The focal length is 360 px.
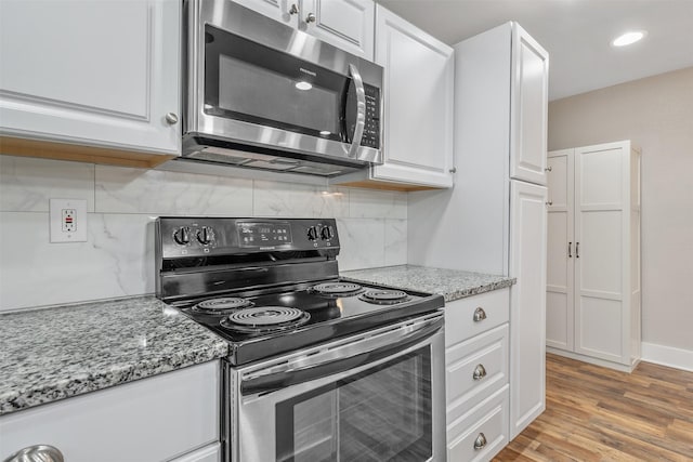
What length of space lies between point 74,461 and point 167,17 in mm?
1086

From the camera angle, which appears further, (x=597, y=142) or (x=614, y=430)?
(x=597, y=142)

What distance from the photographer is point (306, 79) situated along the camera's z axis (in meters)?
1.32

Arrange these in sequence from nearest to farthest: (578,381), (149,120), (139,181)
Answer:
(149,120), (139,181), (578,381)

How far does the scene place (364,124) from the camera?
1.48 m

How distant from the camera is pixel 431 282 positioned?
1.61m

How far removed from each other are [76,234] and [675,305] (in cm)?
414

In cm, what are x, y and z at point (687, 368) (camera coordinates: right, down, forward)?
(278, 112, 298)

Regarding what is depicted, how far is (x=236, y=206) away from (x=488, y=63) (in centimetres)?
144

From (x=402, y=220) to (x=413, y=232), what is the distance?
10cm

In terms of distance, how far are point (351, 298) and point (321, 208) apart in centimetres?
64

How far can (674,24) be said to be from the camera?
234 centimetres

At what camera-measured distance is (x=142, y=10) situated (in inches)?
39.0

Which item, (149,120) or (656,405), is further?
(656,405)

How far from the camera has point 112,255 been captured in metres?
1.22

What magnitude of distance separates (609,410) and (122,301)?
277 centimetres

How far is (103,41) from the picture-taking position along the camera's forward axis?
93cm

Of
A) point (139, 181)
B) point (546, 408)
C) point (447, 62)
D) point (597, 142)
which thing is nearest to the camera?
point (139, 181)

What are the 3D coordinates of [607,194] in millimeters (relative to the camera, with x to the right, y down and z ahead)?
(2147, -302, 2996)

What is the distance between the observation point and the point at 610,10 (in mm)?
2170

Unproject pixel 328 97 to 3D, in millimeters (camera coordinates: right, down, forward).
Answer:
(-68, -509, 1394)

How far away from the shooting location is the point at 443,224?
2061 millimetres

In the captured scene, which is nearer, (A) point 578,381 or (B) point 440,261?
(B) point 440,261
